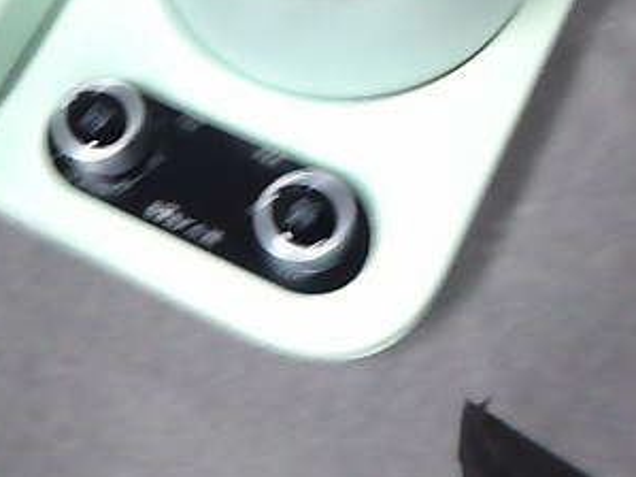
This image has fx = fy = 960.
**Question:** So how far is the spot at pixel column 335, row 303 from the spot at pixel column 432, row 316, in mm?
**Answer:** About 70 millimetres.

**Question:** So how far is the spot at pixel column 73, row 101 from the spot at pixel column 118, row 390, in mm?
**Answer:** About 122 millimetres.

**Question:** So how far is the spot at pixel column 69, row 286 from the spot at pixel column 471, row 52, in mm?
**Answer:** About 191 millimetres.

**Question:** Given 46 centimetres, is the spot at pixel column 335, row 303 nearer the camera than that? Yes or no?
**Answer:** Yes

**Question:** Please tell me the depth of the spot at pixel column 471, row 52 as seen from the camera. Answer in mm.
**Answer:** The depth is 371 millimetres.

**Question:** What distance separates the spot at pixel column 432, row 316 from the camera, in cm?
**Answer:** I'd estimate 40.3 centimetres.

